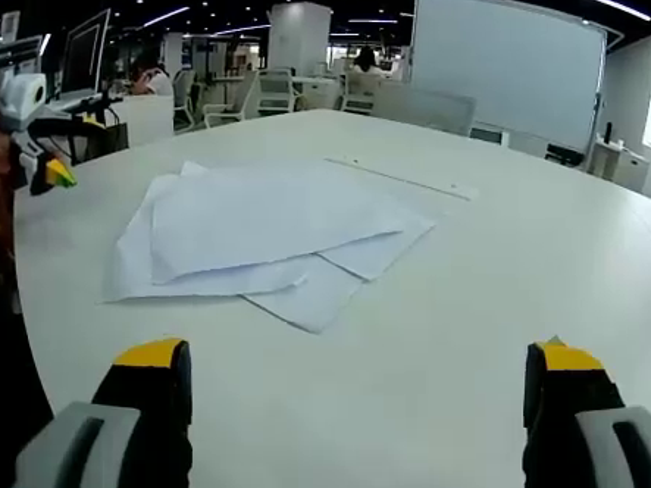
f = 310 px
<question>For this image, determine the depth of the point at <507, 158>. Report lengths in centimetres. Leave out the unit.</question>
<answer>75.5</answer>
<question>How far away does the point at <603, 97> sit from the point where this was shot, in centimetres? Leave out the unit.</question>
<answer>80.5</answer>
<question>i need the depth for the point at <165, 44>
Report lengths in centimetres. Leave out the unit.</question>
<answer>441.8</answer>
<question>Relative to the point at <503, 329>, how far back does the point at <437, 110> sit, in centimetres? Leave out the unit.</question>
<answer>83.5</answer>
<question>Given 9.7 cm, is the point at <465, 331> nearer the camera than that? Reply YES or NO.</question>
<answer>NO</answer>
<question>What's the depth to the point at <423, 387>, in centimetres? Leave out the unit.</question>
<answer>18.9</answer>
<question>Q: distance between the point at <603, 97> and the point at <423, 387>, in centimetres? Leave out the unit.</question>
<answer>145.3</answer>
